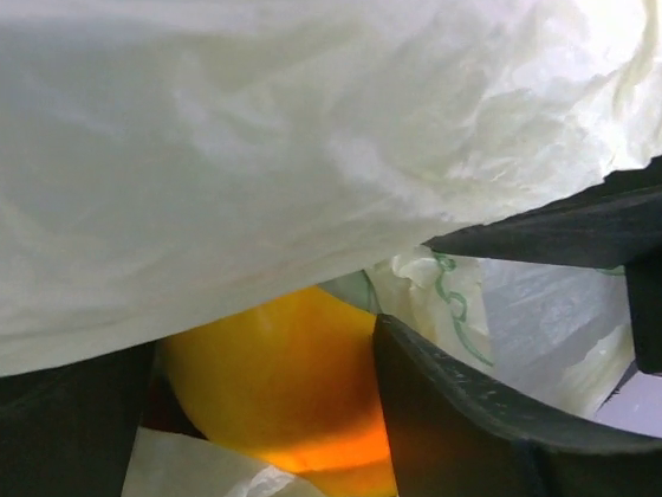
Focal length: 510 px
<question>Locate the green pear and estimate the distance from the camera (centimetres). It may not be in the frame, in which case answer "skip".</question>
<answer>skip</answer>
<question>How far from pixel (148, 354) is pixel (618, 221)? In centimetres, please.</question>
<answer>14.0 centimeters.</answer>
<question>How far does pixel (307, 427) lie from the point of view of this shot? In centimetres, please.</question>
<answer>13.0 centimeters.</answer>
